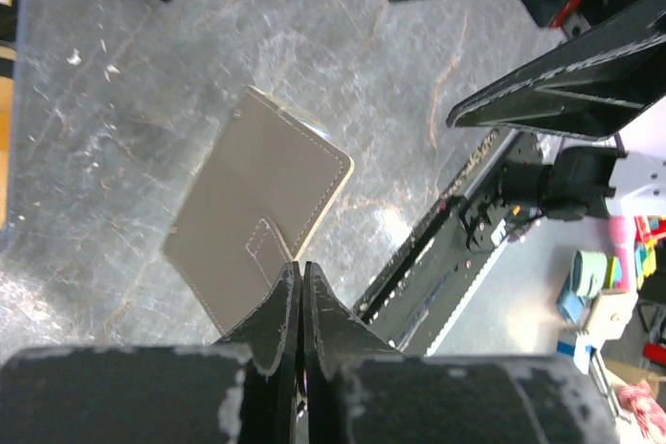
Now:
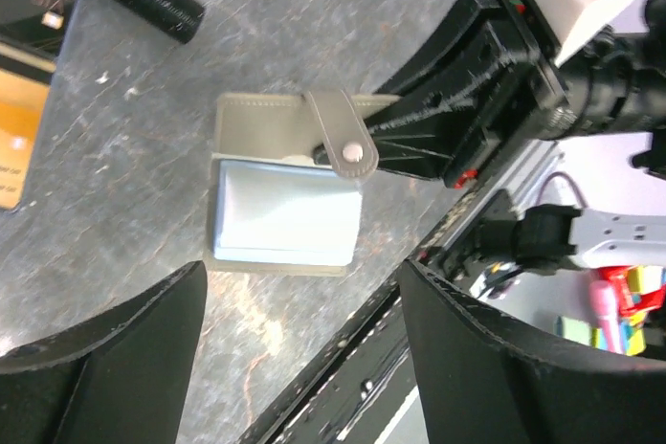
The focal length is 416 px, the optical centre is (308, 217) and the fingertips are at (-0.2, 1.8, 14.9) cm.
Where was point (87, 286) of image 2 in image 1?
[97, 295]
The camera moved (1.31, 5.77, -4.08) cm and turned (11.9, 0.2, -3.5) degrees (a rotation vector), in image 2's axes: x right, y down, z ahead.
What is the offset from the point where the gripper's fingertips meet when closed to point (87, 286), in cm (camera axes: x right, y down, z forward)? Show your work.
In image 1: (97, 295)
Lens distortion: small
With the camera's turn undone = (97, 295) rotated by (-11.9, -0.2, 3.5) degrees = (75, 375)
Shift in y = 375 - 286 = 89 px
Pixels from centre = 375 - 217 = 158 px
Depth = (focal length * move down - pixels from centre * move ahead) / shift = (416 * 5.77 - 158 * (-4.08)) / 89 = (2400.32 - (-644.64)) / 89 = 3044.96 / 89 = 34.2 cm
Right of the camera: about -18.3 cm
Down from the camera: about 5.8 cm
From the fingertips = (right, down, depth) - fingertips = (-18.3, 5.8, 34.2) - (-0.2, 1.8, 14.9) = (-18.1, 4.0, 19.3) cm
Would the fingertips close on that exact spot? no
